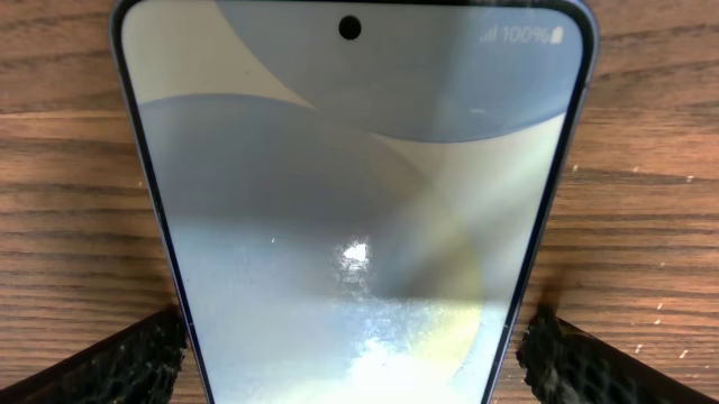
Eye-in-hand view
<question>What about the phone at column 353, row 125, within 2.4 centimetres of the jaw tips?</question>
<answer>No</answer>
